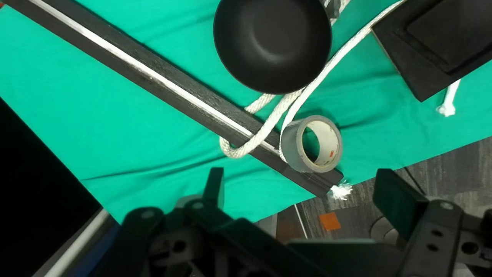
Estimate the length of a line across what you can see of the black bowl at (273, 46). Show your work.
True size ≈ 17.3 cm
Edges: (215, 47), (330, 47)
Apparent size = 330 - 215 = 115 px
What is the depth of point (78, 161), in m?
0.632
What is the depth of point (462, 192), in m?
1.460
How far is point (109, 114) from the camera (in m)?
0.571
